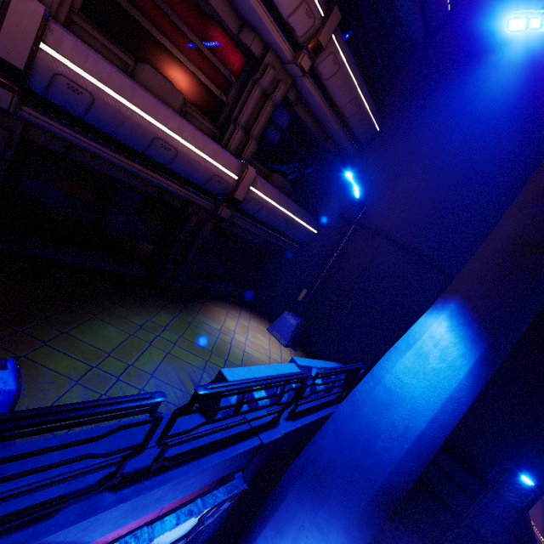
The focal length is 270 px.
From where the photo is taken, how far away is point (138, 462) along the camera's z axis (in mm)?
3320

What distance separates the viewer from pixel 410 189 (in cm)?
972

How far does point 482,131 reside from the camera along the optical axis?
9203 mm

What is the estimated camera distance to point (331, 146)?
1105 centimetres

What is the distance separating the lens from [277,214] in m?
9.58

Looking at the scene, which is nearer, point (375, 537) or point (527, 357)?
point (527, 357)

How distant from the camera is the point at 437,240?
9828mm

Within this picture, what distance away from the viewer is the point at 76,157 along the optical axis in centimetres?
624

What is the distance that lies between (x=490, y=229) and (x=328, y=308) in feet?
20.8

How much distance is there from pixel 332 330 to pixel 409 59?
11.1 meters

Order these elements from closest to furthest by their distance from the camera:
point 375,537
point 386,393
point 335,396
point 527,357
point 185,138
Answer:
1. point 386,393
2. point 185,138
3. point 335,396
4. point 527,357
5. point 375,537

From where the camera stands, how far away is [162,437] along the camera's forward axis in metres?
3.13

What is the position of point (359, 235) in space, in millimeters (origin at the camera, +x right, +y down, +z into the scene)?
(3368, -1397, 10516)

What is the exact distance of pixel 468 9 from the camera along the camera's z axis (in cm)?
980

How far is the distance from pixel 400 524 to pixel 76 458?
10.9 meters

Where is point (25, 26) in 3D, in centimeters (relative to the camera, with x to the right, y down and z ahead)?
(-373, -372, 412)

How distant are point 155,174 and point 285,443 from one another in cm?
681

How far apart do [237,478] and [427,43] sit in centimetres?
1496

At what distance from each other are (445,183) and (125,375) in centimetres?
1105

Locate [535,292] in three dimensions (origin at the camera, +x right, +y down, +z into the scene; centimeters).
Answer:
(528, 42, 546)

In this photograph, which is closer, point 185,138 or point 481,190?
point 185,138

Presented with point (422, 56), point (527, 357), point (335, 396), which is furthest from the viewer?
point (422, 56)

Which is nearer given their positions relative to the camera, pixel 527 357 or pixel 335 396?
pixel 335 396
